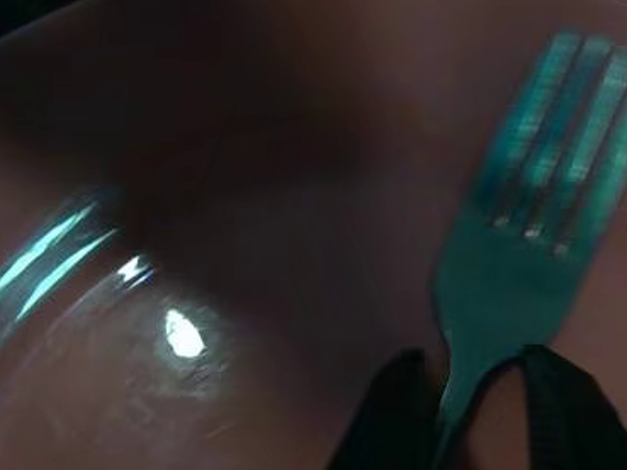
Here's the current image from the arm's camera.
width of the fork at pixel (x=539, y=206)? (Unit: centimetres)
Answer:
approximately 2.3 cm
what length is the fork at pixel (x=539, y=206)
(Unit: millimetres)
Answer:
approximately 67 mm
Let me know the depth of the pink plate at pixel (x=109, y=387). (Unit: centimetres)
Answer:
approximately 10.5 cm
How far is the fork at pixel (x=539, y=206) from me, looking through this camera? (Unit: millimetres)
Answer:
approximately 112 mm
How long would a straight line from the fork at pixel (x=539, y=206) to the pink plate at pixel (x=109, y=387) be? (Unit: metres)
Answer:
approximately 0.073 m
